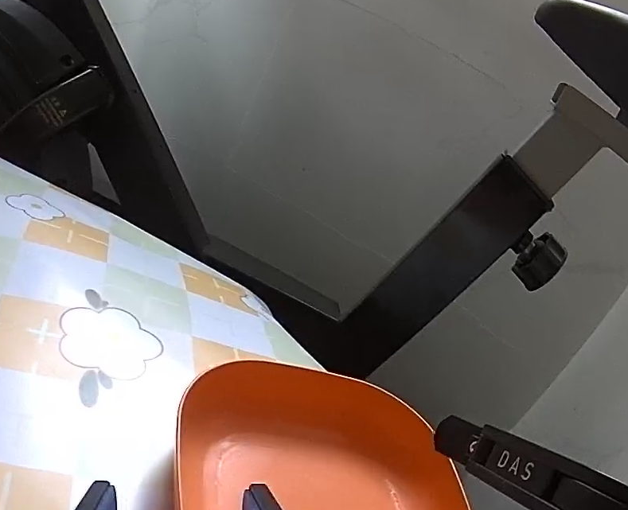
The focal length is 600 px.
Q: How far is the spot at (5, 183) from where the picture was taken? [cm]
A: Maybe 39.7 cm.
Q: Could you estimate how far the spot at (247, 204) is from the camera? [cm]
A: I'd estimate 92.5 cm.
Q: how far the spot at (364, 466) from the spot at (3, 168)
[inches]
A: approx 13.8 in
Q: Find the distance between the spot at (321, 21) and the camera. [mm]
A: Depth: 807 mm.
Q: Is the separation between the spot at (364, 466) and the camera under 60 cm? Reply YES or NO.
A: YES
